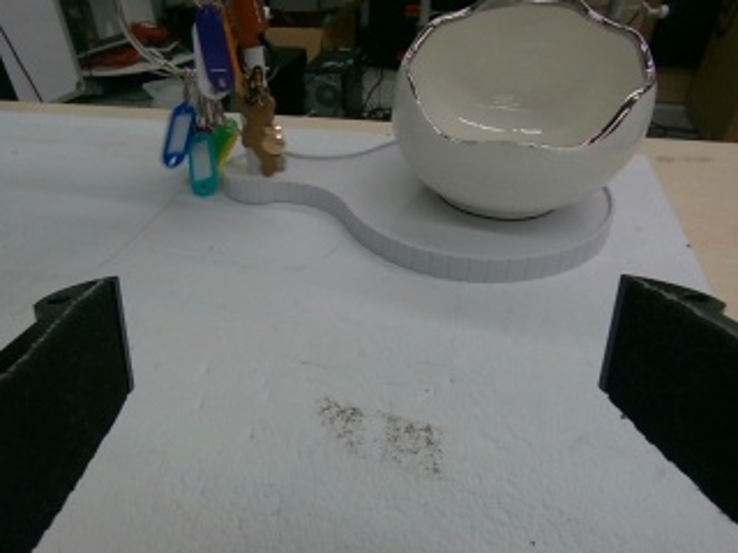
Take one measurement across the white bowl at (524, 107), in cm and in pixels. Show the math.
Real span: about 12.3 cm
Edges: (395, 109), (651, 109)
Apparent span = 651 - 395 = 256 px
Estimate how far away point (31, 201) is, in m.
0.370
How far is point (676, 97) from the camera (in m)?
2.043
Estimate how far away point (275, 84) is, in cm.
165.1
